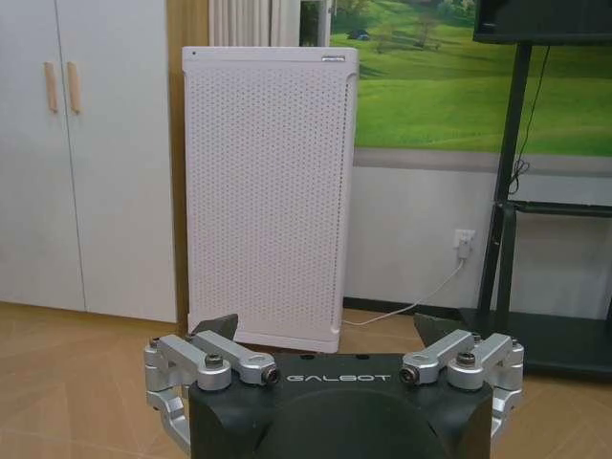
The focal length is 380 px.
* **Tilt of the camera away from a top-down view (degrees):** 77 deg
